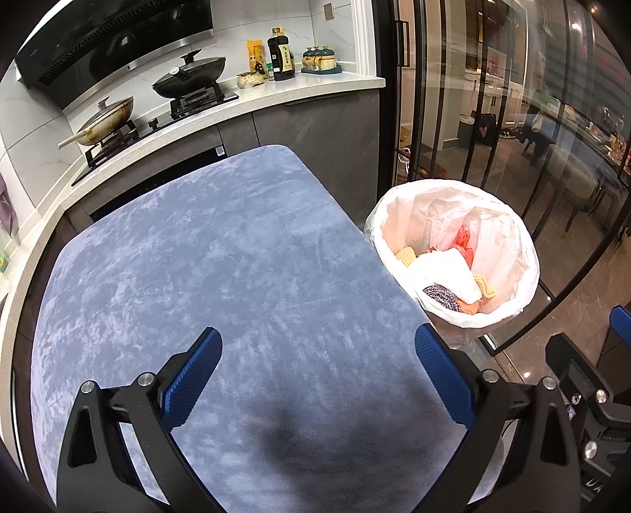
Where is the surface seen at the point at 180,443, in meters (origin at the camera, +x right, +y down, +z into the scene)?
(-0.127, 0.174, 0.148)

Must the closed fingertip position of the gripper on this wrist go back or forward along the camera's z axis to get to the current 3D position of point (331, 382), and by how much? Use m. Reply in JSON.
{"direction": "forward", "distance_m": 0.059}

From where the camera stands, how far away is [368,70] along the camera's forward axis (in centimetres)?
75.6

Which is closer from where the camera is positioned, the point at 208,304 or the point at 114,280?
the point at 208,304

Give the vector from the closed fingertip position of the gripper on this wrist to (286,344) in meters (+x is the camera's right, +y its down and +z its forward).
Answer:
(-0.028, 0.048, 0.085)

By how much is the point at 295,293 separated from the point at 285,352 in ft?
0.218

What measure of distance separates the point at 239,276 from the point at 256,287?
2.9 cm

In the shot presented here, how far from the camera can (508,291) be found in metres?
0.274

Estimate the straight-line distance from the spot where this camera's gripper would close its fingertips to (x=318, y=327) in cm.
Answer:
10.0

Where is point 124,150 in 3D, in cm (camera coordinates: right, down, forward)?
(-67.0, -36.6, 58.6)

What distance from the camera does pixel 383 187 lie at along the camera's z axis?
3.830 ft

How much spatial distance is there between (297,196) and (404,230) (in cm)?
19.3

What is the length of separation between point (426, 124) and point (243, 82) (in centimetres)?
78.1

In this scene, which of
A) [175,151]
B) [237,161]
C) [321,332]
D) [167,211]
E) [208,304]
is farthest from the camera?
[175,151]

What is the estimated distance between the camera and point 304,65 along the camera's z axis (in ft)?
3.096

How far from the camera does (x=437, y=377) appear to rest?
8.2 centimetres

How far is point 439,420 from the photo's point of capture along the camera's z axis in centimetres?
15.3

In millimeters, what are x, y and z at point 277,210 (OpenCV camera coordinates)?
(-56, -66, 343)

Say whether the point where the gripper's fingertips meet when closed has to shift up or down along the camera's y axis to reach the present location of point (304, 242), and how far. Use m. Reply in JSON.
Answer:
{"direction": "up", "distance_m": 0.052}

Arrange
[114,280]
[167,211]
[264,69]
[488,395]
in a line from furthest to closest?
1. [264,69]
2. [167,211]
3. [114,280]
4. [488,395]

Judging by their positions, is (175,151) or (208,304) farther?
(175,151)

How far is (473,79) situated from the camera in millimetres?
447

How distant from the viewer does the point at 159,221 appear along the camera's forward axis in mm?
368

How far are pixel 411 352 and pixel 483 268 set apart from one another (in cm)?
27.2

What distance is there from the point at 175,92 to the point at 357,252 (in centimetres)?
93.5

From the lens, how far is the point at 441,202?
1.211ft

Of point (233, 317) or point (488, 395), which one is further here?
point (233, 317)
